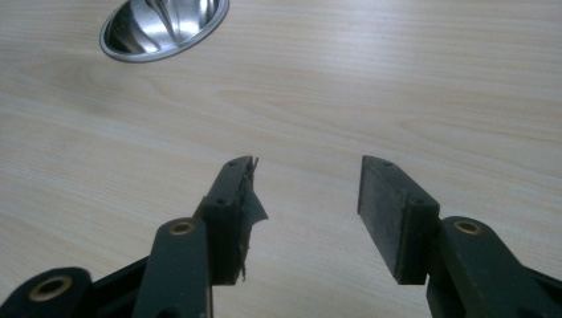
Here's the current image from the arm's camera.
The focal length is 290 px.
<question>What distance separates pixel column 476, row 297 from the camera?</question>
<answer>0.052 m.</answer>
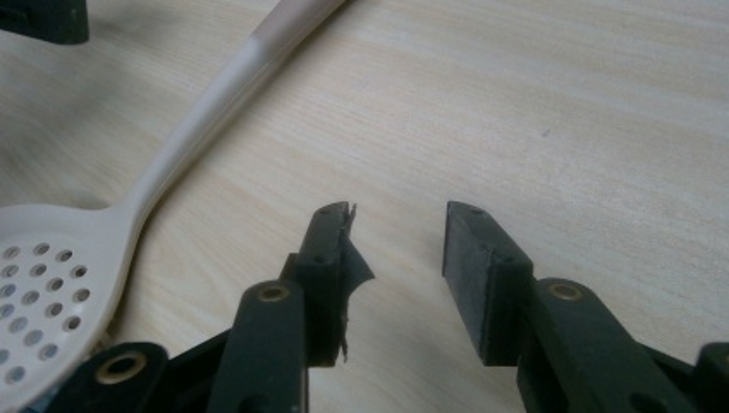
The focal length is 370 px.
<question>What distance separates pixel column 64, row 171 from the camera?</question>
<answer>0.229 m.</answer>
